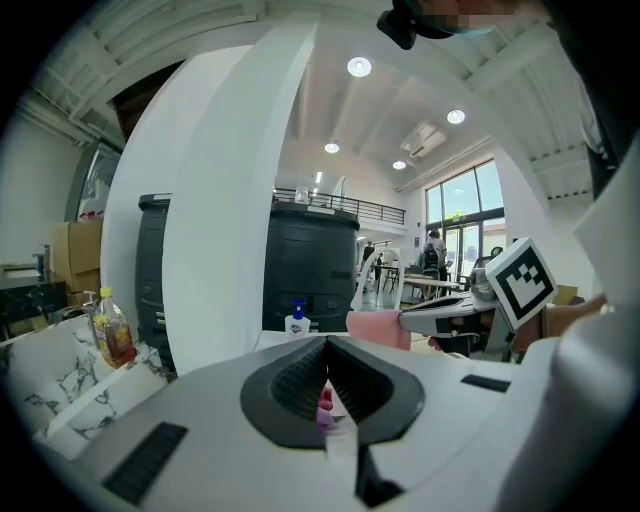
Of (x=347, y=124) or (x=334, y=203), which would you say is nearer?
(x=347, y=124)

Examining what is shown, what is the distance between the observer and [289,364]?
0.063 m

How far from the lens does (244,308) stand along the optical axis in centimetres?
32.3

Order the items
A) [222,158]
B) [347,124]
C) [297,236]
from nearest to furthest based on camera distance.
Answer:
[222,158] → [297,236] → [347,124]

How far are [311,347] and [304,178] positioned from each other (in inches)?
250.68

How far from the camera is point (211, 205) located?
25.8 centimetres

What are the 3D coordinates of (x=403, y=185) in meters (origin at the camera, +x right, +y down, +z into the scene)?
(3.451, -3.195, 5.659)

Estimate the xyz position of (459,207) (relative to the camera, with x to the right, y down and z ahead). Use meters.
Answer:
(4.681, -1.799, 3.986)

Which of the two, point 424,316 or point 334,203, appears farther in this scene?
point 334,203

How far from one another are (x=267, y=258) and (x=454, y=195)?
21.098 feet

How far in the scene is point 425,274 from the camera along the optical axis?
219.4 centimetres

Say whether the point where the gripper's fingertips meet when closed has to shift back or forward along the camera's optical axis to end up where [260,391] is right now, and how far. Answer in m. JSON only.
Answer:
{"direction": "back", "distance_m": 0.067}

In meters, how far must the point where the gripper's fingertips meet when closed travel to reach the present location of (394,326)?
0.130

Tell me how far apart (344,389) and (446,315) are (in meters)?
0.142

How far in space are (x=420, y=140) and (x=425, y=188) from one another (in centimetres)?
212.1

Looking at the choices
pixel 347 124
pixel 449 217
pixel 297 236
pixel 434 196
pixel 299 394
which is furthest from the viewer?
pixel 434 196

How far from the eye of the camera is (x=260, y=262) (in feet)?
1.515

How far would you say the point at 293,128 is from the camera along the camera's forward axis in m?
4.316

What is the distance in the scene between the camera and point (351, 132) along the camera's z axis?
430.8 centimetres

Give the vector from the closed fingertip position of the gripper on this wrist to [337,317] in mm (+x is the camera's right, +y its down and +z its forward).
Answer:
(69, 253, 659)

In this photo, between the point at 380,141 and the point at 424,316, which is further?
the point at 380,141

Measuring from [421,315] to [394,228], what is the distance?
6.714 metres

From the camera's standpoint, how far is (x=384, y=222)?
600.4 cm

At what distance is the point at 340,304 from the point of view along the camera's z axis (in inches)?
30.44

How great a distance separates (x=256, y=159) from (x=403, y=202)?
720.1 cm

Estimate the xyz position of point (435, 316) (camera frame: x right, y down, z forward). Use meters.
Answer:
(0.132, 0.067, 0.148)

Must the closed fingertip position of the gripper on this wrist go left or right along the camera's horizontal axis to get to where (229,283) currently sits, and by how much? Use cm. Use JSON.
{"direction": "left", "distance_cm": 20.4}
